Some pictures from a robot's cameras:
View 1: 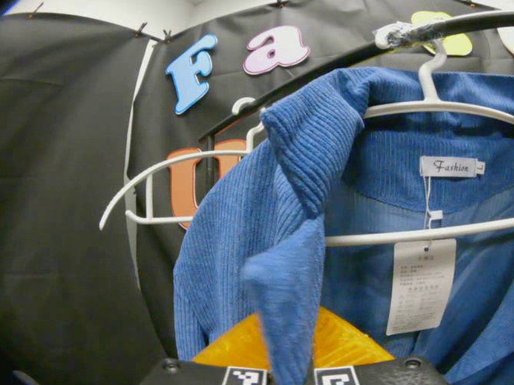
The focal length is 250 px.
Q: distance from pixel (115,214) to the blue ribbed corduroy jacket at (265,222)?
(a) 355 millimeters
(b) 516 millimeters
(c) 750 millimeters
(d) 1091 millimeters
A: (c)
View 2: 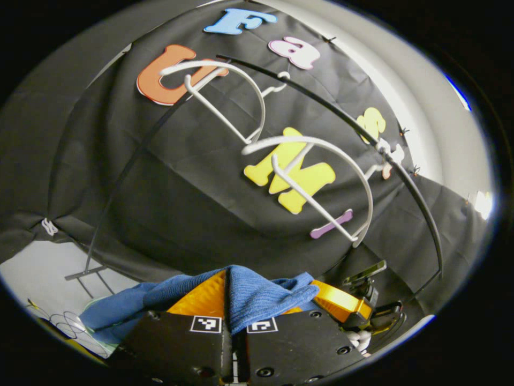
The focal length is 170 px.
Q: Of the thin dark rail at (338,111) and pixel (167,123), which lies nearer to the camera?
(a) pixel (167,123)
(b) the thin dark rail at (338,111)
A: (b)
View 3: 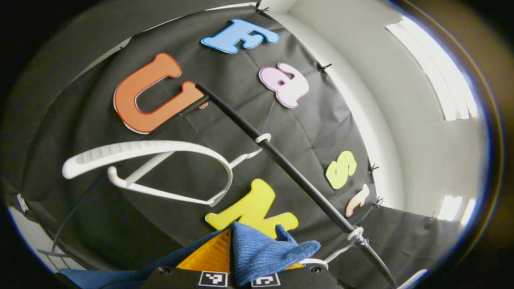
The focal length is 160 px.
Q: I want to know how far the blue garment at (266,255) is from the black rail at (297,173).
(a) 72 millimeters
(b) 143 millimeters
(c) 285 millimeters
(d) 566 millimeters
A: (b)
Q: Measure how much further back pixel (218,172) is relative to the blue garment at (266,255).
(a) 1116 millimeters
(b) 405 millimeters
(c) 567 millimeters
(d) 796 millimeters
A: (b)
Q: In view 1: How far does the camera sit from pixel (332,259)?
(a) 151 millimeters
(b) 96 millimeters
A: (a)
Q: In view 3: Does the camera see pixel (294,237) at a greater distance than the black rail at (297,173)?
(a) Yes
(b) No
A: (a)
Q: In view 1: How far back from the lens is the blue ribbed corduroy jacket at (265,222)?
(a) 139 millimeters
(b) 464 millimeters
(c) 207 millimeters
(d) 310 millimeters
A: (a)
